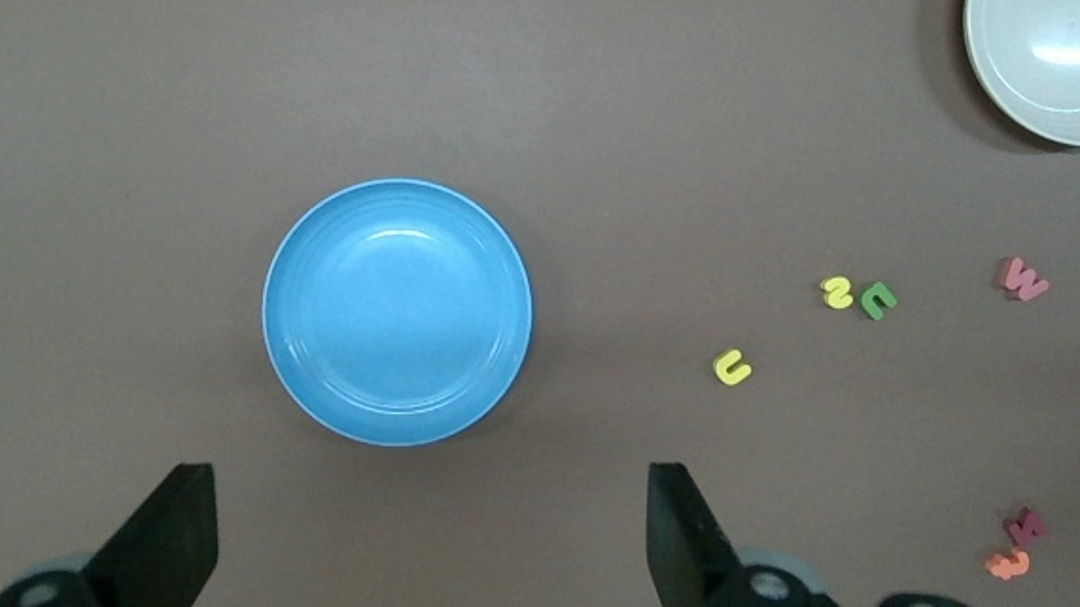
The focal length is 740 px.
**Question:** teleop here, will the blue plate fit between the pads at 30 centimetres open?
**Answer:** Yes

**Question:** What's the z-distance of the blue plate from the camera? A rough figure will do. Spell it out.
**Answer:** Fifty-five centimetres

